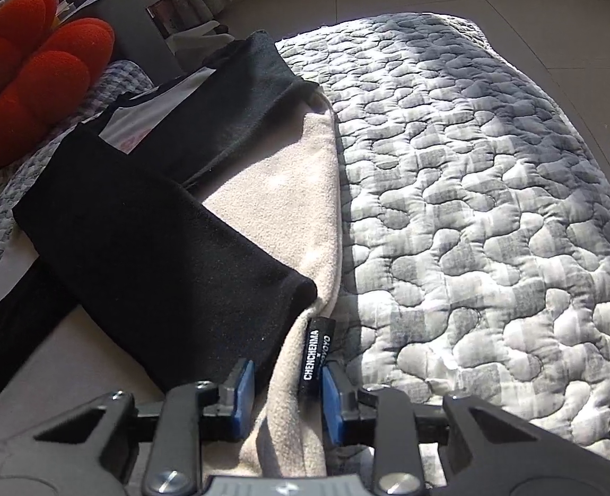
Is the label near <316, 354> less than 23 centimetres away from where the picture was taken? Yes.
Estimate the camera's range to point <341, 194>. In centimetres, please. 23.3 centimetres.
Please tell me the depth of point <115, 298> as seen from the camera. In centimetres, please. 22.3 centimetres.
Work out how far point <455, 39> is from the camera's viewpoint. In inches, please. 12.0 inches.
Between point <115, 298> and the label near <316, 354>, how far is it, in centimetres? 14.7 centimetres.
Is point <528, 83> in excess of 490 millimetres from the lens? No.
